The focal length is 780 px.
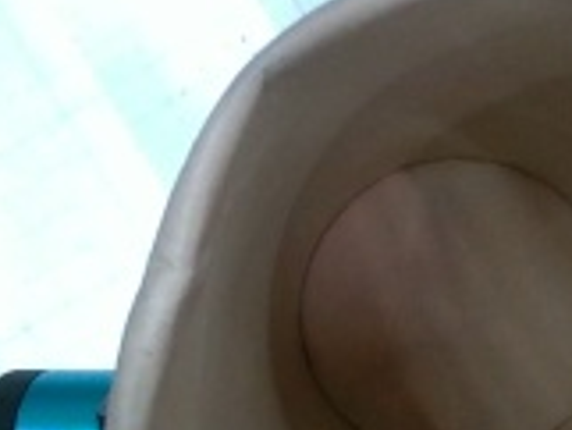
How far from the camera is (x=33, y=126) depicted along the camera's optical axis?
0.397 m

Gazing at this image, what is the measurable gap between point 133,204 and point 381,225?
9.33 inches

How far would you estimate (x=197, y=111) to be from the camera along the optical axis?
38.8cm

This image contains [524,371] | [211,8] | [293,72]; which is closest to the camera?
[293,72]

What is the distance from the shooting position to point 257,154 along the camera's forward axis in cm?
7.4

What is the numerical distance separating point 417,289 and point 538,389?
0.036 m

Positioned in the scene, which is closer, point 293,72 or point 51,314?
point 293,72

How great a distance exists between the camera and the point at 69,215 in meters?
0.394

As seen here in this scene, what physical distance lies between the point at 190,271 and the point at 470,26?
0.037 m

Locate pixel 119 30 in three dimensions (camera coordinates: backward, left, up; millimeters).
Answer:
(-394, 77, 87)

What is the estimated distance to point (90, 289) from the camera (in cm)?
39.2

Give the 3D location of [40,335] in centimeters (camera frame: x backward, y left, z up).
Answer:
(-39.3, 11.8, -6.0)

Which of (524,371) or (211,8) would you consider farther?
(211,8)

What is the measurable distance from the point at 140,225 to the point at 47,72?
0.085m

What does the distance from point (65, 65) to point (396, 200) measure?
10.48 inches

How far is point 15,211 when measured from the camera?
0.396 m

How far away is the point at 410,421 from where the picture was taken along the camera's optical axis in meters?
0.174

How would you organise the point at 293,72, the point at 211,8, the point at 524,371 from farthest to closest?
the point at 211,8
the point at 524,371
the point at 293,72

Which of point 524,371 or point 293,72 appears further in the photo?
point 524,371

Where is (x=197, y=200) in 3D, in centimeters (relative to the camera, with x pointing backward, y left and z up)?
(-6.5, 0.7, 0.1)

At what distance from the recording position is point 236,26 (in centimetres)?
38.7

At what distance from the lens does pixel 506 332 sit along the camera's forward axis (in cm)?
16.9
